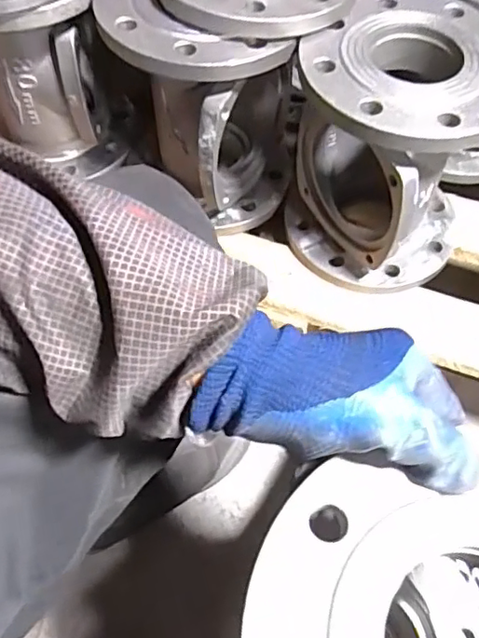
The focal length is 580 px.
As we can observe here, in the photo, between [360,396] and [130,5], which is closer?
[360,396]

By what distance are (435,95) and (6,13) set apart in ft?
1.205

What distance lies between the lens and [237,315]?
0.233 m

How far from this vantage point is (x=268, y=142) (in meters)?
0.680

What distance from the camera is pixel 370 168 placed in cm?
66.3

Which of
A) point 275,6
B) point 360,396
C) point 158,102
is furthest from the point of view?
point 158,102

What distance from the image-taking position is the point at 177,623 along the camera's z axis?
0.632 meters

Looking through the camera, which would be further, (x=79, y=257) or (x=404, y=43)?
(x=404, y=43)

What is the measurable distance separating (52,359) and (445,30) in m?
0.446

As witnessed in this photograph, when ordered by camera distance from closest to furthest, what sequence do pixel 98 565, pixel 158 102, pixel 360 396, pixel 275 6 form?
1. pixel 360 396
2. pixel 275 6
3. pixel 158 102
4. pixel 98 565

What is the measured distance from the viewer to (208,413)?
0.260m

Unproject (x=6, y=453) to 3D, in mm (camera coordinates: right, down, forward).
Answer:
(-125, 72, 317)

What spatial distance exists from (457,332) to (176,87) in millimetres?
376

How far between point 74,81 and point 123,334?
0.479 meters

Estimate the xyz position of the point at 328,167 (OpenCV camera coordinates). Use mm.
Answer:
(95, -162, 622)

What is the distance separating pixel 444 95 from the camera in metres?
0.458

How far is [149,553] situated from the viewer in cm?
66.7

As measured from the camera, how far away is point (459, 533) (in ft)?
0.847

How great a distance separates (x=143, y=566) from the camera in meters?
0.662

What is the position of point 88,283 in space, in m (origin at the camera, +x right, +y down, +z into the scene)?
(-0.064, -0.015, 0.252)

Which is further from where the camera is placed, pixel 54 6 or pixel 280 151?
pixel 280 151

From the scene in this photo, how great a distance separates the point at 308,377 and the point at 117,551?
0.499m

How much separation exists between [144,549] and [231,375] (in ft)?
1.627
